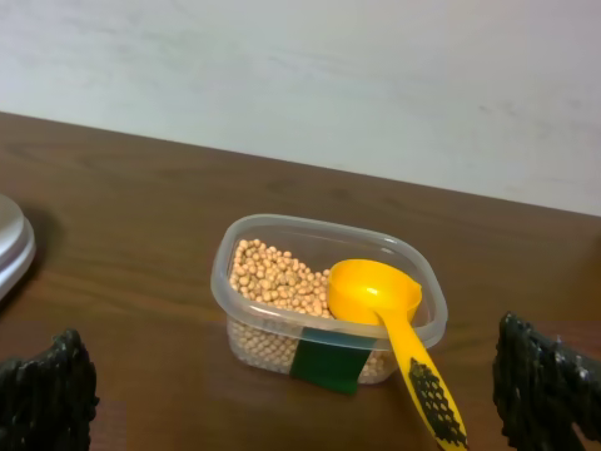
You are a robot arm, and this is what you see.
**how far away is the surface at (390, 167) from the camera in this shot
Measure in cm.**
63.5 cm

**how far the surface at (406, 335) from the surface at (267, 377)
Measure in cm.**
10.6 cm

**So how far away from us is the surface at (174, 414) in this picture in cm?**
24.8 cm

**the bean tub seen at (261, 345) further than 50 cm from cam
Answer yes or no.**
No

